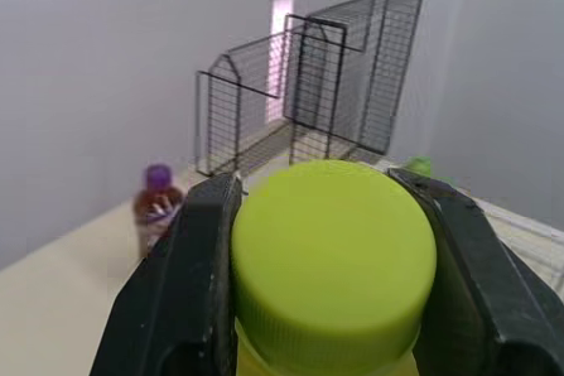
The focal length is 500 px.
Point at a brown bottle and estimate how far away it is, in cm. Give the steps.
Pixel: (158, 202)
Opposite edges: (139, 249), (169, 171)
Apparent size = √((169 − 139)² + (249 − 171)²) = 84 px
Real size ≈ 9.7 cm
Depth = focal length × real size ÷ apparent size = 500 × 9.7 ÷ 84 = 57.7 cm
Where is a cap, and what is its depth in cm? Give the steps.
Pixel: (334, 250)
Opposite edges: (234, 271), (434, 271)
Apparent size = 434 − 234 = 200 px
Real size ≈ 2.8 cm
Depth = focal length × real size ÷ apparent size = 500 × 2.8 ÷ 200 = 7.0 cm
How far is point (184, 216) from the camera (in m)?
0.08
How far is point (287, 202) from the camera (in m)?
0.08
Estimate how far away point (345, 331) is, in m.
0.07
